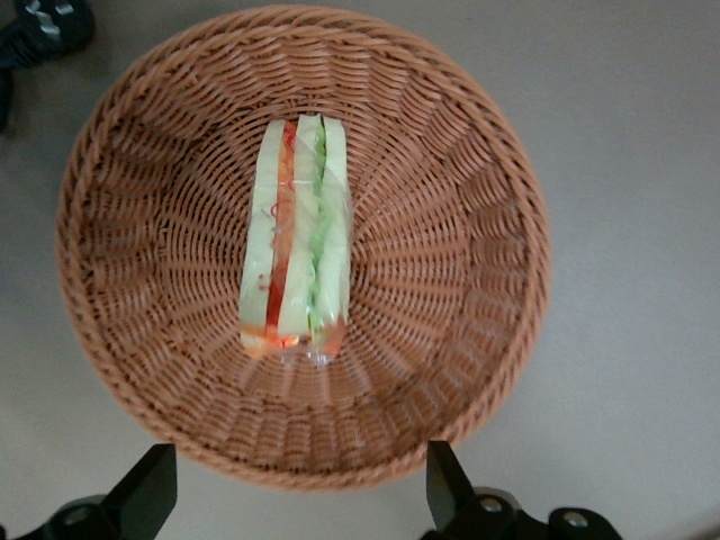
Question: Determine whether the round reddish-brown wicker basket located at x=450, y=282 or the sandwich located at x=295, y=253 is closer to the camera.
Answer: The sandwich, by the look of it.

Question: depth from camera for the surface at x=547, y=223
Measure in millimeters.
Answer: 260 mm, roughly.

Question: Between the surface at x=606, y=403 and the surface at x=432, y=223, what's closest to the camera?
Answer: The surface at x=432, y=223 is nearer the lens.

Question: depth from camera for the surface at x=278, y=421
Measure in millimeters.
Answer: 302 mm from the camera.

